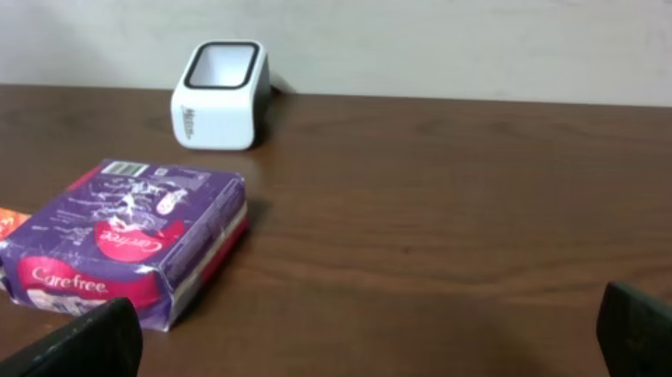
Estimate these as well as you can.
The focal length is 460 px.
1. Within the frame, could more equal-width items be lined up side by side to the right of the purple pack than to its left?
yes
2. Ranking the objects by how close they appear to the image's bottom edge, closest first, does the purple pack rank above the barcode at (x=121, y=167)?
yes
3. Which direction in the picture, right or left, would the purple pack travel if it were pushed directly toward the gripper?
right
